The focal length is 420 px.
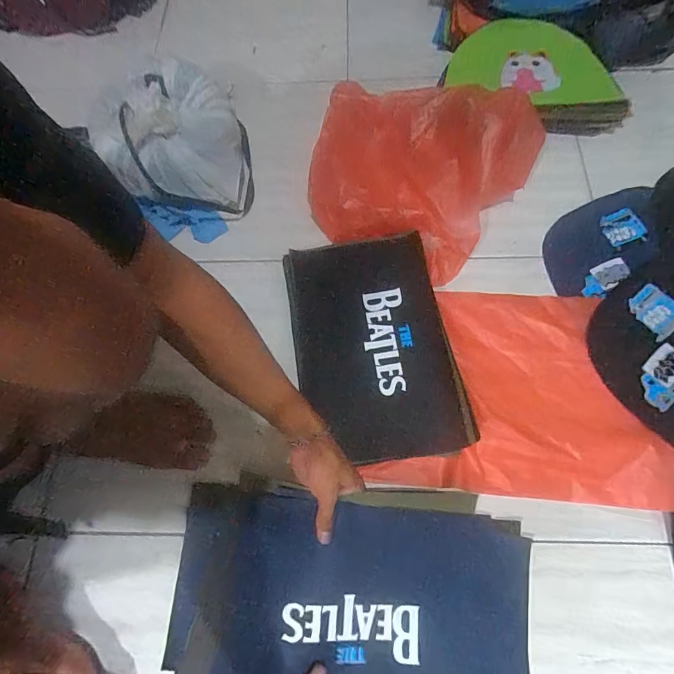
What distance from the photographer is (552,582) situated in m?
0.494

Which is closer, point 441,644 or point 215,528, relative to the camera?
point 441,644

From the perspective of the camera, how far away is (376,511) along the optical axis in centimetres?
49.8

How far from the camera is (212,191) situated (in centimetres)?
67.8

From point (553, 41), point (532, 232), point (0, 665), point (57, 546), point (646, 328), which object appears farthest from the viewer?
point (553, 41)

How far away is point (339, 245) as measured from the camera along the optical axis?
2.194ft

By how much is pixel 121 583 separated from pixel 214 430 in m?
0.210

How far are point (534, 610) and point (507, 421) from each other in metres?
0.216

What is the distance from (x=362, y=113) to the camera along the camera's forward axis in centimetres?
68.4

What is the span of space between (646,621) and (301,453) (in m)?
0.440

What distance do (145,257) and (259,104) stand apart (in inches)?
25.30

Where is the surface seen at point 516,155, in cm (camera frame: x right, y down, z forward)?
(27.3, -27.7, 63.3)

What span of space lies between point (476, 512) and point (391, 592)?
0.139 m

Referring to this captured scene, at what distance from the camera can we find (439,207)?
64.6cm

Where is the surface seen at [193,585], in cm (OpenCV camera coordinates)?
(-17.4, 30.0, 50.2)

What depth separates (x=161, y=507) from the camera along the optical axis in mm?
543

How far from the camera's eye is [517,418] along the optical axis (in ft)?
1.772

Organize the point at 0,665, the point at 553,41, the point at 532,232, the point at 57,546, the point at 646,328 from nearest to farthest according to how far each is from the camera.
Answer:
the point at 0,665
the point at 57,546
the point at 646,328
the point at 532,232
the point at 553,41

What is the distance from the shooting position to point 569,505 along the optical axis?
1.695ft

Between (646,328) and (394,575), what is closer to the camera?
(394,575)

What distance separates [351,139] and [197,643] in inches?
29.15

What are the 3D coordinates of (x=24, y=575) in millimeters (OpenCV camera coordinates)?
(-374, 285, 496)

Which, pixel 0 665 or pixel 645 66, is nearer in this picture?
pixel 0 665
